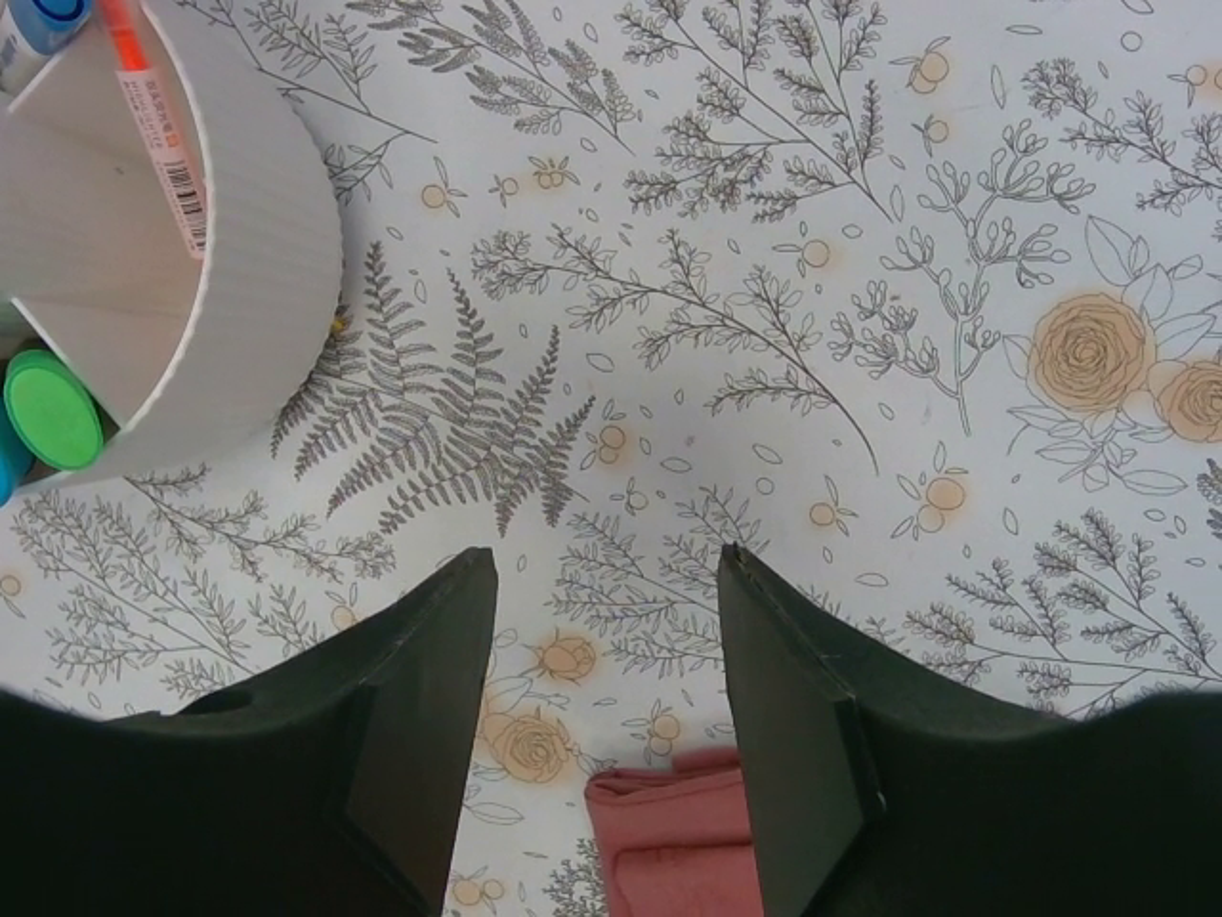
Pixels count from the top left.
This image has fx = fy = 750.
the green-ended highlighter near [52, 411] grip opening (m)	0.016
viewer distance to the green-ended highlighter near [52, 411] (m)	0.167
